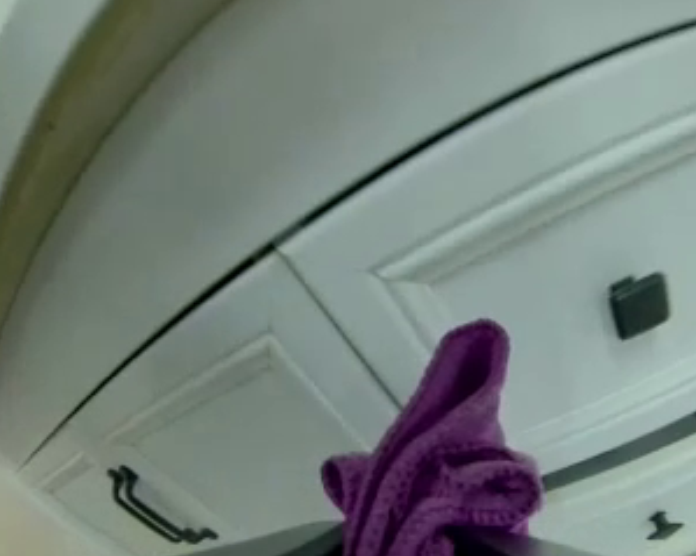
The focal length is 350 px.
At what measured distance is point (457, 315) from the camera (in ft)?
0.544

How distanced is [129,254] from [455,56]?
18.8cm

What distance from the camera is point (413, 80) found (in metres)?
0.133

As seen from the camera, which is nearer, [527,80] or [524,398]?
[527,80]

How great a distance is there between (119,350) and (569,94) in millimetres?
289

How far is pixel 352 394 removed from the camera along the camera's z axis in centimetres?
19.8

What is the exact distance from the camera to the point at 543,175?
0.134 m

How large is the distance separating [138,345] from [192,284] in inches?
2.80

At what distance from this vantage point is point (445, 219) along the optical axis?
0.491 feet

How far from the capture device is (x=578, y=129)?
0.406 ft

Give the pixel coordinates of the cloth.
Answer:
[429, 485]

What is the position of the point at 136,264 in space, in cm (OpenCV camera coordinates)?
(-12.0, -1.1, 19.3)

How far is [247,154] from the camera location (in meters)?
0.158

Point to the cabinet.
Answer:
(604,266)

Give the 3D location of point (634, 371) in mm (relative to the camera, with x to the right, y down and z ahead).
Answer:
(166, 48, 157)

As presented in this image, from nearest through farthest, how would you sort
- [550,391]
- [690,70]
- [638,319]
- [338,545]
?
[338,545]
[690,70]
[638,319]
[550,391]

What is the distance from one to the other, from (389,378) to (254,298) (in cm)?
8.4

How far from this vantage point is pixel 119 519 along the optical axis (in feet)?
1.184

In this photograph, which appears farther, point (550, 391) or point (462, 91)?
point (550, 391)
